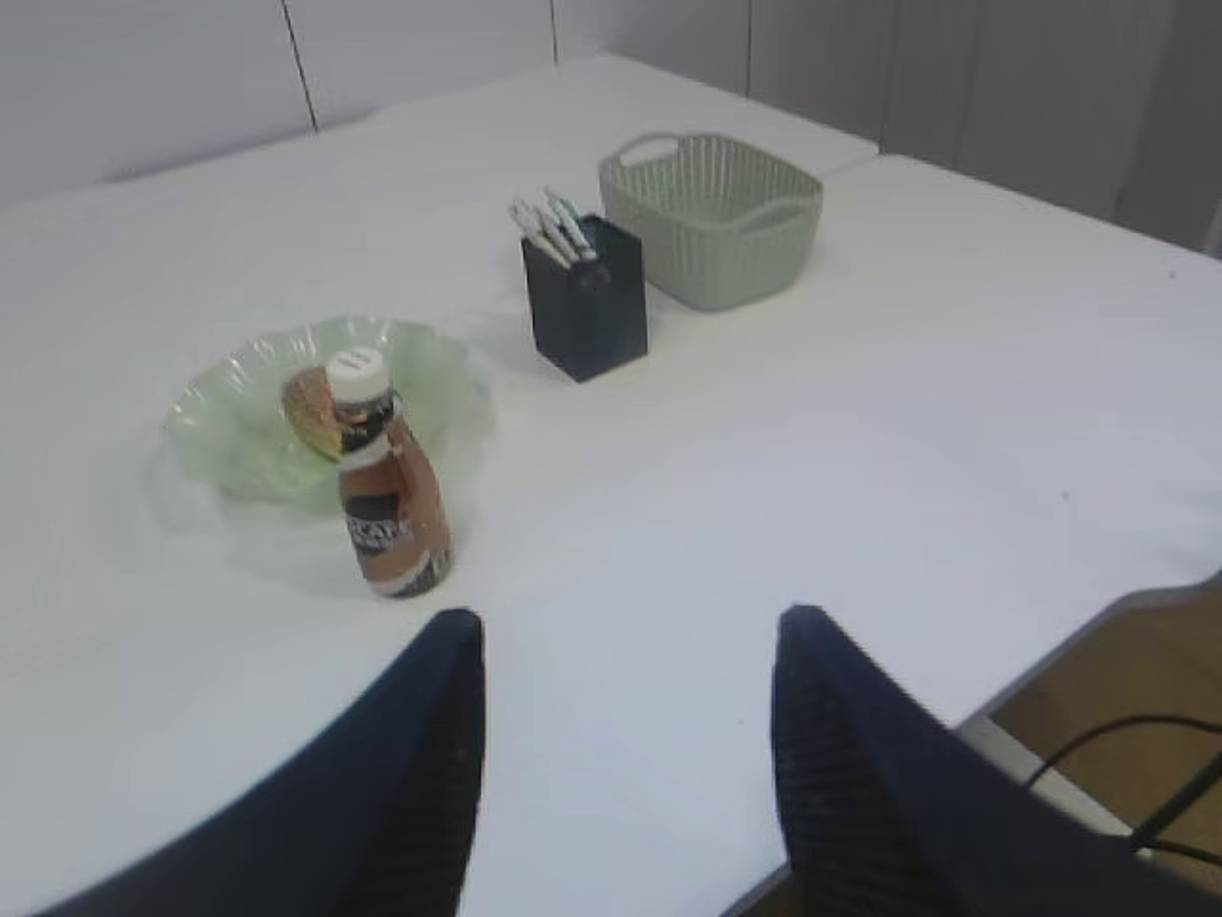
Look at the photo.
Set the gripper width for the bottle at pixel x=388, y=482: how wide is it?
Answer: 5.2 cm
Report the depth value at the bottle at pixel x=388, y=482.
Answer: 53.6 cm
